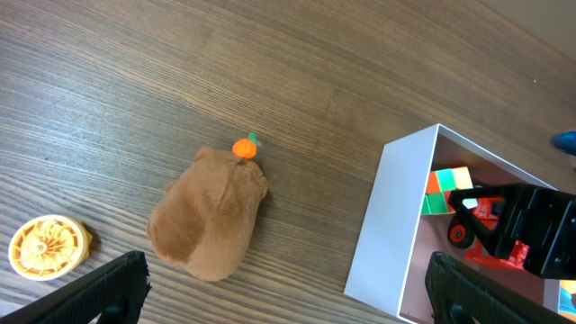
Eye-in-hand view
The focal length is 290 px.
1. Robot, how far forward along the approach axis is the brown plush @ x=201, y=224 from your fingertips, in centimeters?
10.4 centimeters
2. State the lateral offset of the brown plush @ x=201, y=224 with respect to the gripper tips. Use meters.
left: 0.065 meters
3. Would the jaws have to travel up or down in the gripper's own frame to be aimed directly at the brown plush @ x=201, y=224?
down
